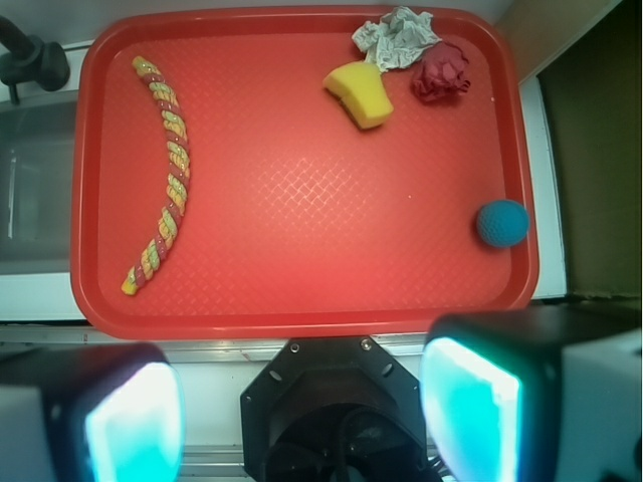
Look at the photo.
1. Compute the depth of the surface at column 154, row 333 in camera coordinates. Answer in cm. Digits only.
28.1
